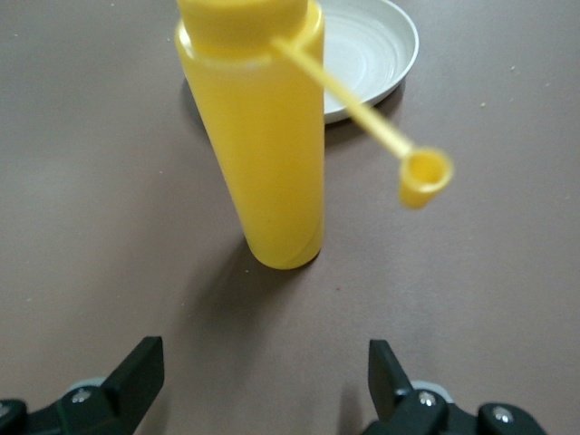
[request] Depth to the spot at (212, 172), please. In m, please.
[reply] 0.252
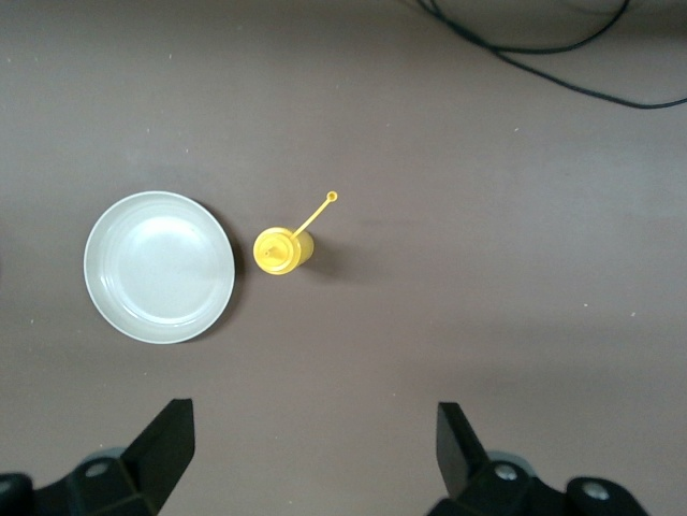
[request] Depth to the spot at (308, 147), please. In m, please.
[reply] 0.544
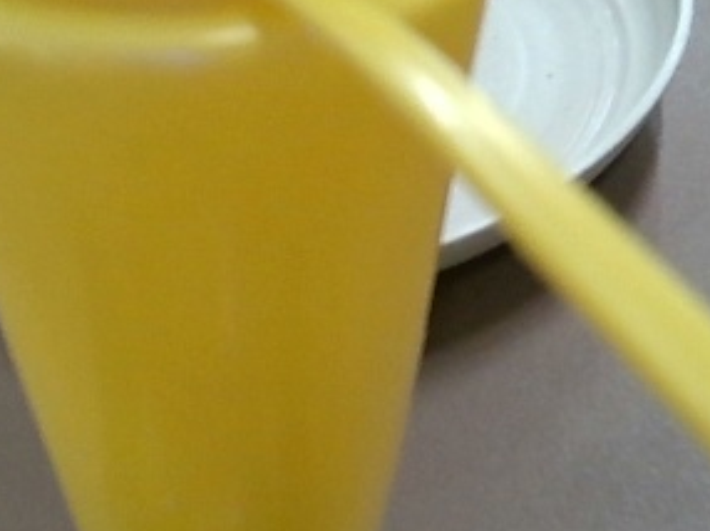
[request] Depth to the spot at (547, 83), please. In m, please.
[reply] 0.249
